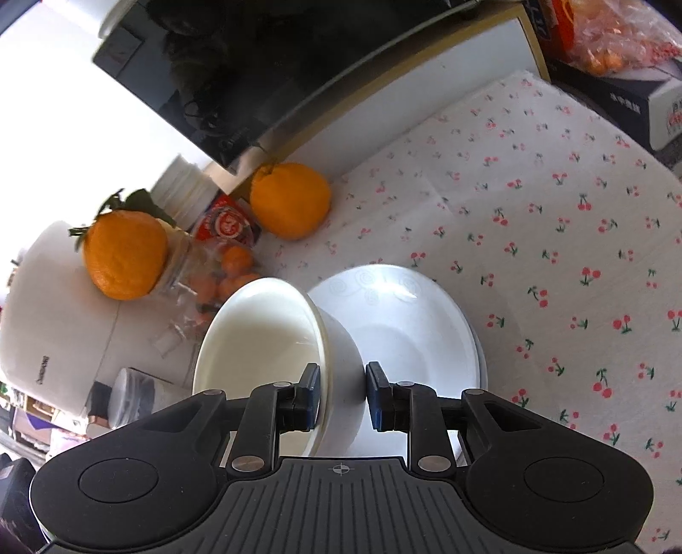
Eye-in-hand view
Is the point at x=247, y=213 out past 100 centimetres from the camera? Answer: No.
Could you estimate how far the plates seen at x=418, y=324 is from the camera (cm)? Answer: 20.5
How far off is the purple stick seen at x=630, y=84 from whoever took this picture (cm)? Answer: Not in frame.
